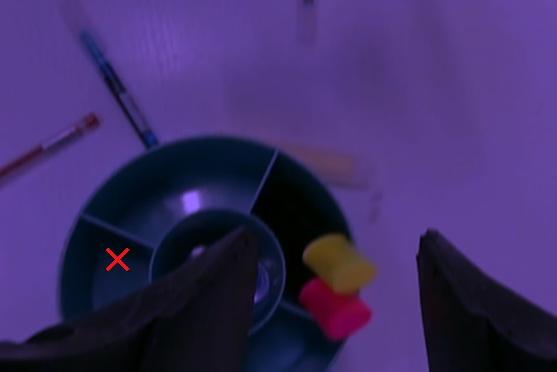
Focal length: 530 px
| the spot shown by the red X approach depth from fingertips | 7.0 cm |
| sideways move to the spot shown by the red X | left 12.8 cm |
